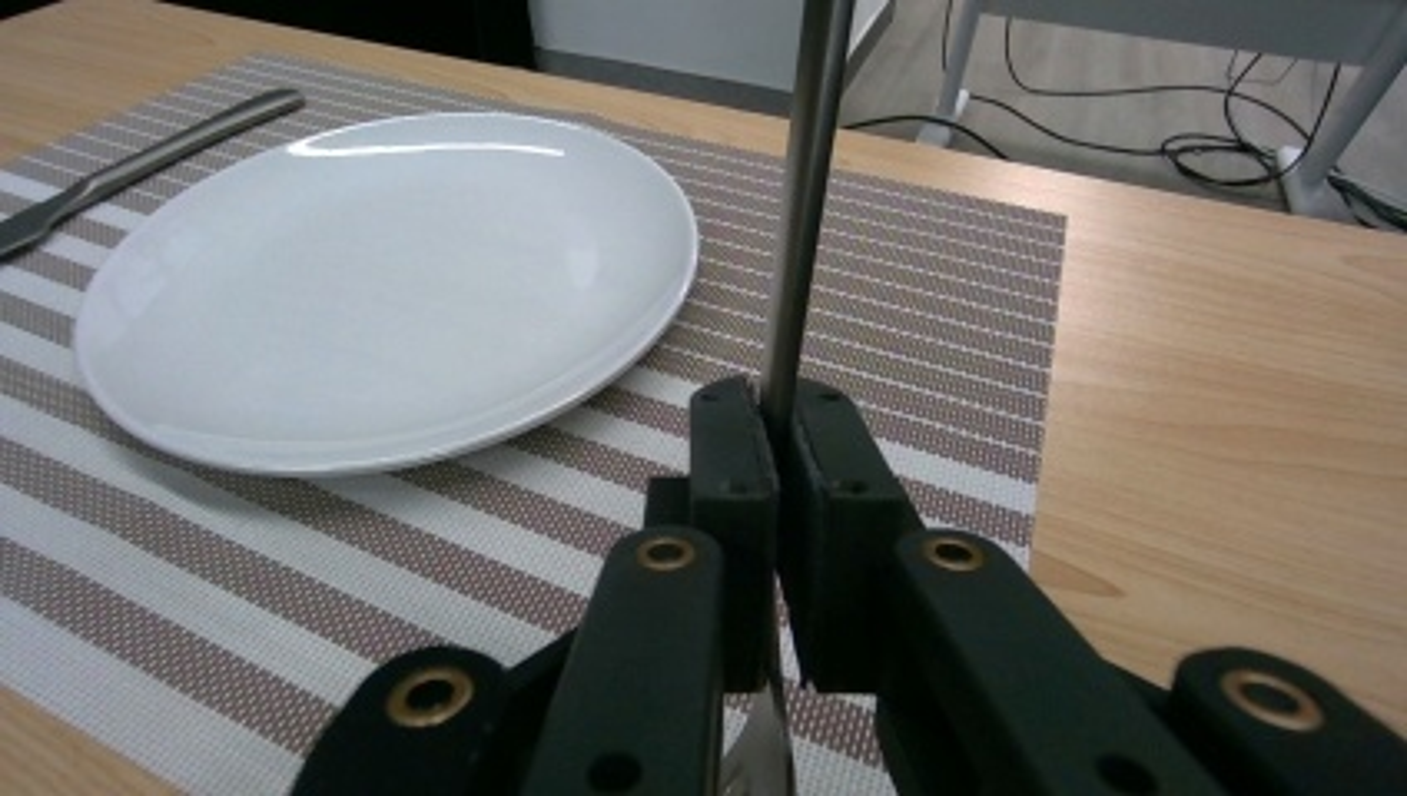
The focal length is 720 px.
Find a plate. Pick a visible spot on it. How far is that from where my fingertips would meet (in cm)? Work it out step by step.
Where the fingertips would meet: pixel (759, 439), depth ~ 11.2 cm
Plate: pixel (389, 276), depth ~ 26.3 cm
Forward = object depth - fingertip depth = 26.3 - 11.2 = 15.1 cm
Right of the fingertips ~ -12.3 cm
Down from the fingertips ~ -5.0 cm
Total distance = sqrt(forward**2 + right**2 + down**2) = sqrt(15.1**2 + (-12.3)**2 + (-5.0)**2) = 20.1 cm
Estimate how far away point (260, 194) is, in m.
0.287
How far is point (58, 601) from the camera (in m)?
0.177
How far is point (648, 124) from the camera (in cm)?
35.5
